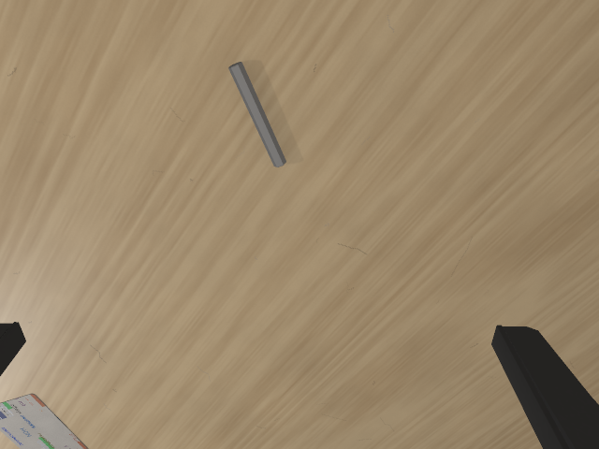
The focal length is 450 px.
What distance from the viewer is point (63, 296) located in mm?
321

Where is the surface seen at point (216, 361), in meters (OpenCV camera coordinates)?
(-0.065, 0.108, 0.356)

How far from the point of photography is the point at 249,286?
0.321m

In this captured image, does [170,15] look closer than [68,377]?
Yes

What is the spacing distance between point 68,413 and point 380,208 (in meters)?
0.313

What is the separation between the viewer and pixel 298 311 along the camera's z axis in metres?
0.334

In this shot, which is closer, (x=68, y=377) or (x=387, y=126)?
(x=387, y=126)

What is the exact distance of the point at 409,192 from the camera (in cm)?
28.8

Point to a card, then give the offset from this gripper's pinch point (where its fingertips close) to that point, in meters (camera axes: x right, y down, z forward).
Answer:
(35, 426), offset (-0.217, 0.149, 0.287)

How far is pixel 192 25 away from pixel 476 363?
322 mm

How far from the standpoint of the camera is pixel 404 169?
0.921 feet

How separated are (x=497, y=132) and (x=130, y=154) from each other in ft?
0.723

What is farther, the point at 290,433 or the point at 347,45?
the point at 290,433

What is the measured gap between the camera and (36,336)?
338mm

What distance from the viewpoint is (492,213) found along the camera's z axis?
29.8cm

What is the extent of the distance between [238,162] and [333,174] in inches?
2.33

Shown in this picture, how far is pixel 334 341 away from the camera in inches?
13.77

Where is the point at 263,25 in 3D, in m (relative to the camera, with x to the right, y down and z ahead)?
(-0.019, -0.105, 0.238)
